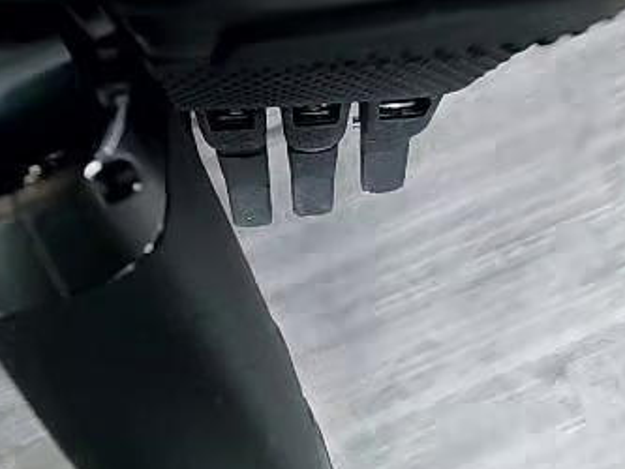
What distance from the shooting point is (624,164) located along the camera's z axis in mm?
675

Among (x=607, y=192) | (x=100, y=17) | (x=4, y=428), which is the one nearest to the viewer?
(x=100, y=17)

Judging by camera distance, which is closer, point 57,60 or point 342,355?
point 57,60

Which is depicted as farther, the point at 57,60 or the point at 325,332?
the point at 325,332

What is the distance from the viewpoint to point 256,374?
8.1 cm

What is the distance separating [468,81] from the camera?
0.256 ft

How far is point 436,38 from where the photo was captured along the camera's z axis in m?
0.06

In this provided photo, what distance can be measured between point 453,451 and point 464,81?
1.949ft

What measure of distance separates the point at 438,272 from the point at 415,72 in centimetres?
58.5

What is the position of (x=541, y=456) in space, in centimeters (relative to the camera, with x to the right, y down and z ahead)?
(23.6, 23.2, 60.4)

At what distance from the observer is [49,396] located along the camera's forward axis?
0.07 m

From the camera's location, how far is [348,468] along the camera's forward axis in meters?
0.59

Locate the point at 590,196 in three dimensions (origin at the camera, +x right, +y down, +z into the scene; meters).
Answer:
(0.302, -0.041, 0.665)

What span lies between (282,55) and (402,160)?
8.9 centimetres

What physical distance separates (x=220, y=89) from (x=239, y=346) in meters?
0.03

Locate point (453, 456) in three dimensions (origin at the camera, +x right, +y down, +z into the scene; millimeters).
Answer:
(146, 234, 601)

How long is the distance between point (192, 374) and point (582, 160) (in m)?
0.69

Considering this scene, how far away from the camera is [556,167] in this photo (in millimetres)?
671

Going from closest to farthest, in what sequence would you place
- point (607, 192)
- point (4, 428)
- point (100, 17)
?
point (100, 17), point (4, 428), point (607, 192)

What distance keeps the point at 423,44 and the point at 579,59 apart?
72.3 cm

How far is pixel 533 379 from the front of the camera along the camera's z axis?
62.0cm

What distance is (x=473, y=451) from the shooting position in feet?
1.98

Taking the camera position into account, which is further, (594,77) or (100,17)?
(594,77)
